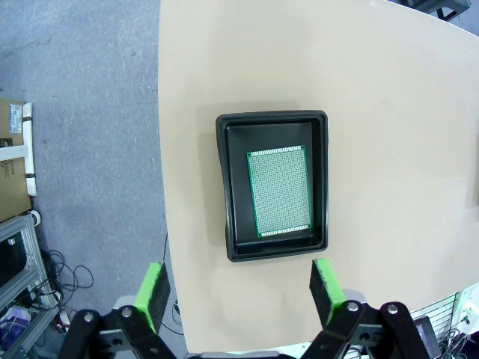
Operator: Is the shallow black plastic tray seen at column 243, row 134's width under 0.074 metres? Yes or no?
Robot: no
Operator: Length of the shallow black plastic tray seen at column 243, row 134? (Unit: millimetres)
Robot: 188 millimetres
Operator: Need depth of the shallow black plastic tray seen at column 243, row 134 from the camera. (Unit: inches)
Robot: 13.5 inches
